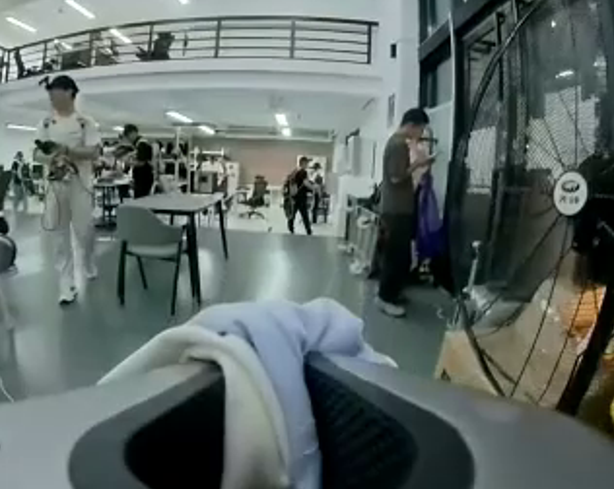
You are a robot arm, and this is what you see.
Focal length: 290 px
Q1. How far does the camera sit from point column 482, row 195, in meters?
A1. The distance from the camera to point column 482, row 195 is 2.246 m.

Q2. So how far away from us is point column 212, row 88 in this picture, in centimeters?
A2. Point column 212, row 88 lies at roughly 422.7 cm from the camera.

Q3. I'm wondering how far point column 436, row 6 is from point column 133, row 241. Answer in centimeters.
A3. A straight line from point column 133, row 241 to point column 436, row 6 would be 417.8 cm long.

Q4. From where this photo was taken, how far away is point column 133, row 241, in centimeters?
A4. The distance from the camera to point column 133, row 241 is 175.6 cm.

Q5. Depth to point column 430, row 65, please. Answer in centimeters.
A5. Point column 430, row 65 appears at a camera distance of 314.8 cm.

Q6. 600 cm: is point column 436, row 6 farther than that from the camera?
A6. no

